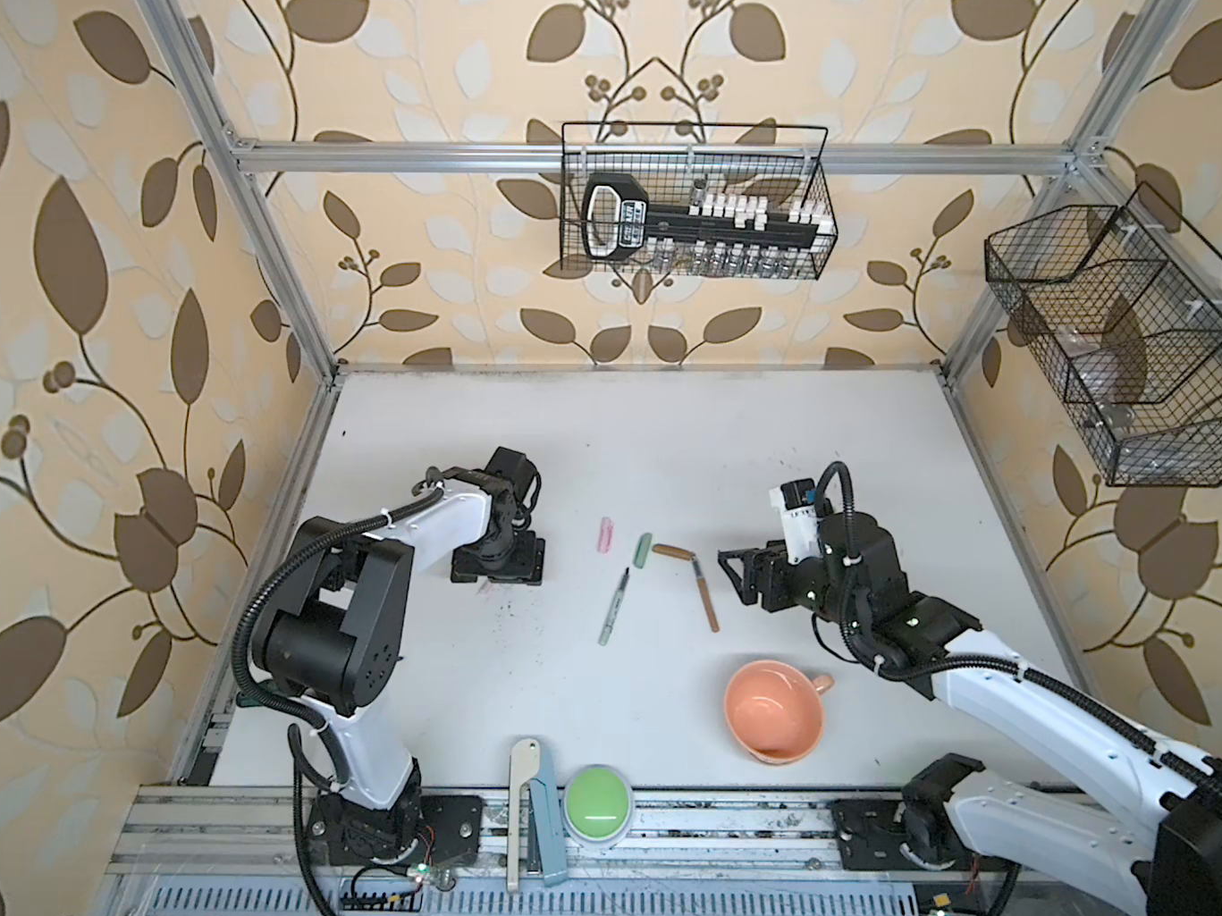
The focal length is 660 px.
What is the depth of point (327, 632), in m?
0.499
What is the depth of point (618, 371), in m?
1.265
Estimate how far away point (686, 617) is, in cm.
91.7
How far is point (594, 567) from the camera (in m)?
0.984
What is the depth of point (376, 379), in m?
1.223
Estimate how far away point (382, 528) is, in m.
0.545
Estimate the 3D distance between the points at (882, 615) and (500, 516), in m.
0.398
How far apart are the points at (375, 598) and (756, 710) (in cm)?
55.1
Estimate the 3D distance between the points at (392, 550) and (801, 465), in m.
0.761
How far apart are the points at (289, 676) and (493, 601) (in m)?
0.448
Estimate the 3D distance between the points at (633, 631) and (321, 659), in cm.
50.2
